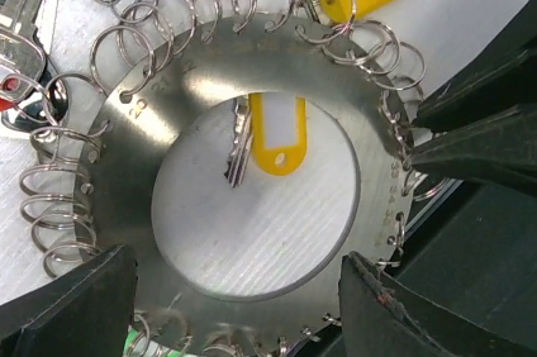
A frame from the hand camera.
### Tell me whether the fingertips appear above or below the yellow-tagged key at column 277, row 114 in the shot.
below

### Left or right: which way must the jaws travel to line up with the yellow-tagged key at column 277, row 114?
right

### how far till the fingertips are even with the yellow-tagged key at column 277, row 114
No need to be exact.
~6 cm

